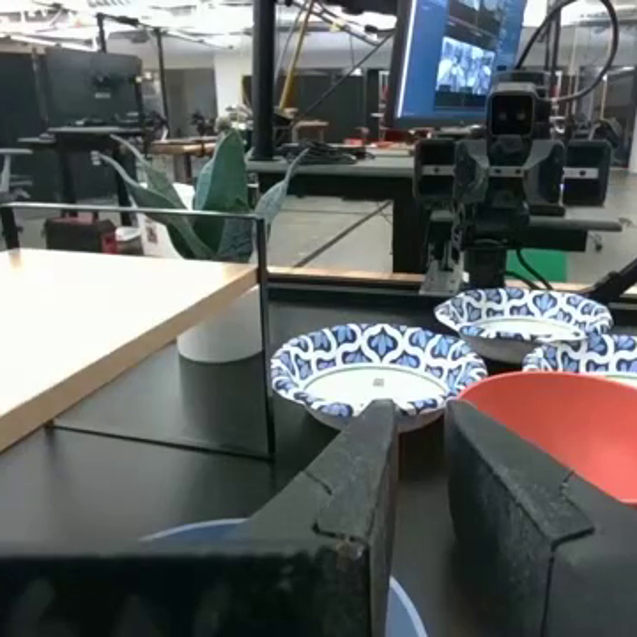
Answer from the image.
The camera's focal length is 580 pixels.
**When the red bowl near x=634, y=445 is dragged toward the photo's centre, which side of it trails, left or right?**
right

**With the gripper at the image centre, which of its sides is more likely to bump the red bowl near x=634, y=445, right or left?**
right

